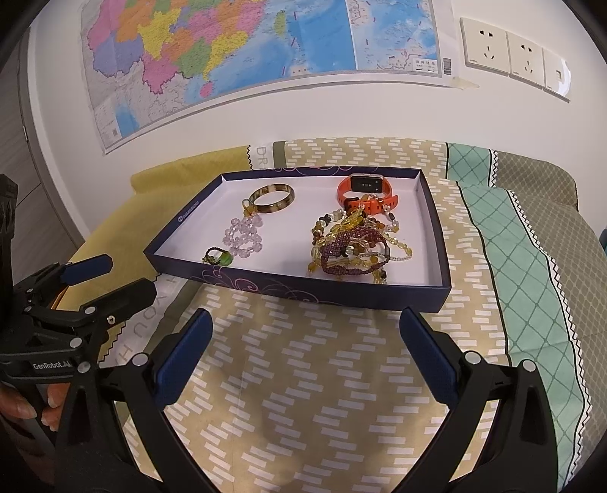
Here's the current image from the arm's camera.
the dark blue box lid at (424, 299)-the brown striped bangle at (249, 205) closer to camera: The dark blue box lid
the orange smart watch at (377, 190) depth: 11 inches
